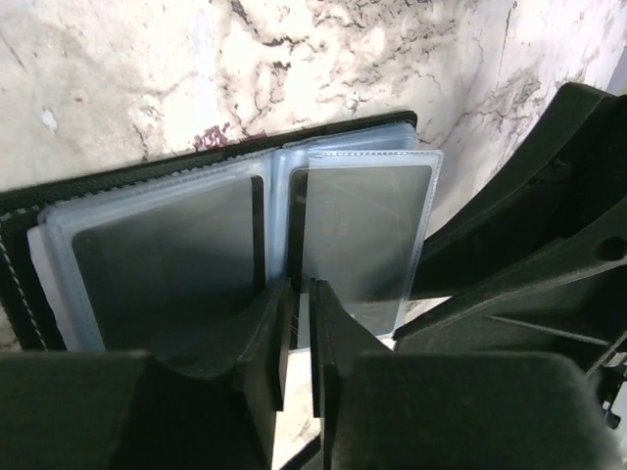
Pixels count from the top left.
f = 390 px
Of the two, pixel [194, 28] and pixel [606, 30], the farther is pixel [606, 30].
Measured from the camera, the farther of pixel [174, 211] and pixel [91, 33] is pixel [174, 211].
The estimated depth of pixel [72, 36] from the camera is 7.6 centimetres.
Of the two, pixel [15, 58] and pixel [424, 77], the farther is pixel [424, 77].
